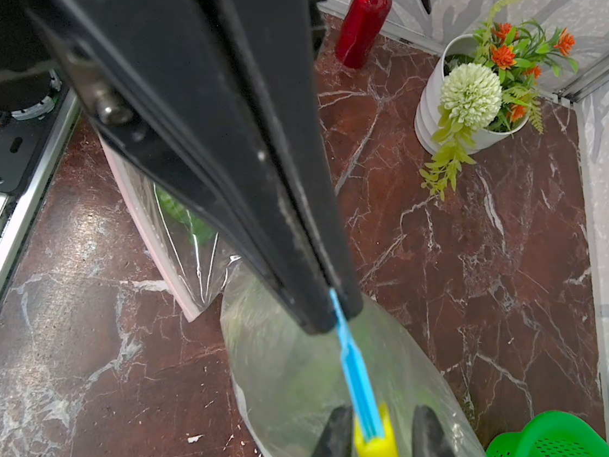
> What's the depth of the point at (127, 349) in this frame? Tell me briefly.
39 centimetres or so.
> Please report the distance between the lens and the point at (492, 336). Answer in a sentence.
That's 45 centimetres.
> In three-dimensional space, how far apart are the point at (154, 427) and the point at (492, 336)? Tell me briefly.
Best guess: 39 centimetres.
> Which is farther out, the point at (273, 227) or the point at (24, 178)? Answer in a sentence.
The point at (24, 178) is further.
